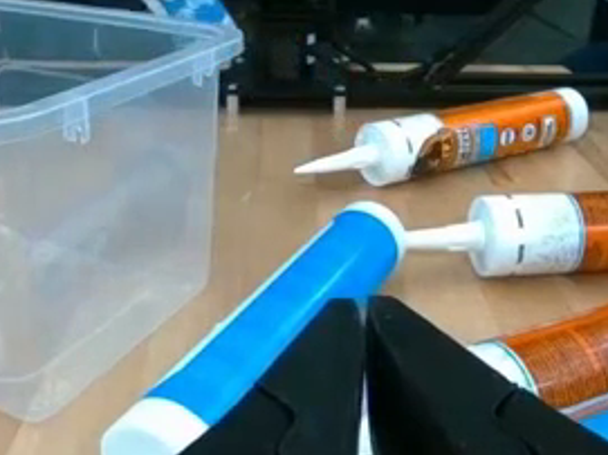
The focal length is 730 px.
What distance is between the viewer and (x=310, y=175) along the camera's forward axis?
1.947ft

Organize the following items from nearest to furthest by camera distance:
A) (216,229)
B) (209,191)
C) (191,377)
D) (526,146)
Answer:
(191,377)
(209,191)
(216,229)
(526,146)

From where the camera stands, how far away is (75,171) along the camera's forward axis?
29.3 centimetres

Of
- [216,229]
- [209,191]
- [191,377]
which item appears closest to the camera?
[191,377]

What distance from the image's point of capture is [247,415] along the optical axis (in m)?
0.069

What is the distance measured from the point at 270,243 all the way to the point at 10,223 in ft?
0.783

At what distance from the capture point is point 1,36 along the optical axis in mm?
437

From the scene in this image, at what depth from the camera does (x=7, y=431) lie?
33.0 cm

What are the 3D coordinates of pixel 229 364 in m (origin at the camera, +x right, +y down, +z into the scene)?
(-0.031, 0.056, 0.302)

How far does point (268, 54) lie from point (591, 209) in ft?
1.239

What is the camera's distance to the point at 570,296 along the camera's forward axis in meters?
0.437

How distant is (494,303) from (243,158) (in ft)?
0.885

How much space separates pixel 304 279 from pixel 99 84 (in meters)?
0.143

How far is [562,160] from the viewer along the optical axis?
2.124 feet

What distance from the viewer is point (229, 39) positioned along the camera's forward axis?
0.356 metres

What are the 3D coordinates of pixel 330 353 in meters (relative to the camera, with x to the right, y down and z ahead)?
(0.003, 0.014, 0.085)

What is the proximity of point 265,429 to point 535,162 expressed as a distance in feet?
2.017

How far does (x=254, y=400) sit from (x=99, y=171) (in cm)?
25.4

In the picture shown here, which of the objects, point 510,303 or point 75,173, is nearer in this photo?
point 75,173

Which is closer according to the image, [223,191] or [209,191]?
[209,191]

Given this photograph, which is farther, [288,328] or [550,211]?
[550,211]

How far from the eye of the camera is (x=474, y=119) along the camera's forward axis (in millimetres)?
592

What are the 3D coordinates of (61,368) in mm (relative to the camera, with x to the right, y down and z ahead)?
(-112, 65, 335)
